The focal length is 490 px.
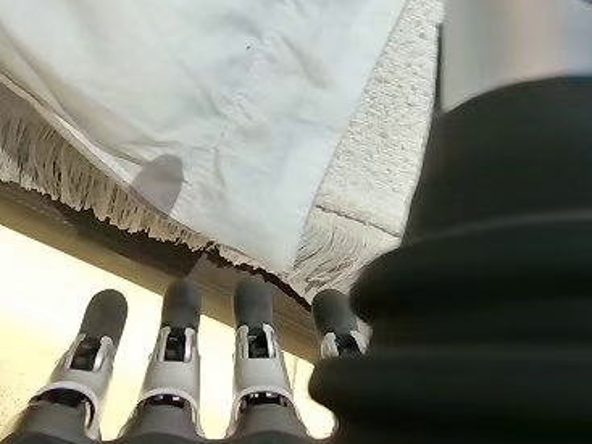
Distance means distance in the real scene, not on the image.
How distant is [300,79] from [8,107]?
0.497ft

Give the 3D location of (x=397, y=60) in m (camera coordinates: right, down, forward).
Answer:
(0.052, -0.084, 0.264)

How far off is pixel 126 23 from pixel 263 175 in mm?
103

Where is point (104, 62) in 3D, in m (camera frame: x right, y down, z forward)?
(-0.094, -0.078, 0.225)

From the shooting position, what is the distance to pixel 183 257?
1.029 ft

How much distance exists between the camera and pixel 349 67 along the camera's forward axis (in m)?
0.257

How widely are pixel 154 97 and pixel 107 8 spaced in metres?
0.048

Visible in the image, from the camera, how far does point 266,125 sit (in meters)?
0.251

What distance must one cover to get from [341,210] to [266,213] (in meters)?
0.045

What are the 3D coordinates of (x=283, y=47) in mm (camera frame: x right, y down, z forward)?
(-6, -87, 242)

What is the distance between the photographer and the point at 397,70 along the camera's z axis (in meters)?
0.265

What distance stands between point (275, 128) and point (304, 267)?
0.088 metres

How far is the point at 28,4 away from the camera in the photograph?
21.1 centimetres

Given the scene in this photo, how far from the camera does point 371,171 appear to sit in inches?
10.96

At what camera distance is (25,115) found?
232 mm

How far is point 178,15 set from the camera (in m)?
0.225

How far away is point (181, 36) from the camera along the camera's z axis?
0.228 meters

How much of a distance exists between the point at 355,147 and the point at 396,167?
2.7cm
